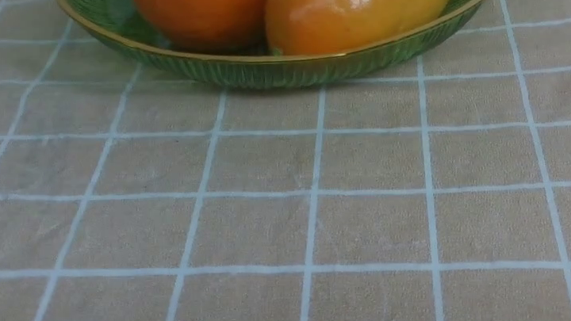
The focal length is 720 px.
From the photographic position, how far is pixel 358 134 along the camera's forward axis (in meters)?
0.321

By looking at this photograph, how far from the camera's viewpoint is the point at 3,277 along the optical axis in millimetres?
285

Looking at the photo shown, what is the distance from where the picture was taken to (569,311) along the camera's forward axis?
0.794 ft

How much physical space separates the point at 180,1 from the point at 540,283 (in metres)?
0.204

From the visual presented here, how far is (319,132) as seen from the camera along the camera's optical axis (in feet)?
1.064

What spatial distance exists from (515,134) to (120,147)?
17.6cm

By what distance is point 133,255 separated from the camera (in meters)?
0.285

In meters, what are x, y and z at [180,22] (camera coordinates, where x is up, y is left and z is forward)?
(0.065, 0.049, 0.347)

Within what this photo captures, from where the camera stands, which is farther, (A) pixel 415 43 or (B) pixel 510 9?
(B) pixel 510 9

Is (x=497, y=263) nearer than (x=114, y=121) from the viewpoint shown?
Yes

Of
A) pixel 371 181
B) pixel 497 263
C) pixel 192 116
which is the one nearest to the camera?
pixel 497 263

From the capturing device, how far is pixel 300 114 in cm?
33.5

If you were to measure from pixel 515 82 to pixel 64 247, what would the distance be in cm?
21.4

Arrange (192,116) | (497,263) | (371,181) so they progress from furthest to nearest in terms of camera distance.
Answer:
(192,116) → (371,181) → (497,263)

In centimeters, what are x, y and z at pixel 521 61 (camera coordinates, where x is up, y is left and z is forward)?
(4.9, -11.7, 34.8)

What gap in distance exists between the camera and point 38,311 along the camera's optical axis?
10.65 inches

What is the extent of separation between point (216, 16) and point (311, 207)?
0.362ft

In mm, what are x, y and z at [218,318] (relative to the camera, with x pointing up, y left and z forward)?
(-56, 24, 259)

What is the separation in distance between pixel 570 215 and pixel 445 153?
0.193ft

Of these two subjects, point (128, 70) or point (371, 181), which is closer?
point (371, 181)

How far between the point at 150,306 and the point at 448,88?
16.9 centimetres

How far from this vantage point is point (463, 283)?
0.840 ft

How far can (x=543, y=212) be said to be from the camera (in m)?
0.275
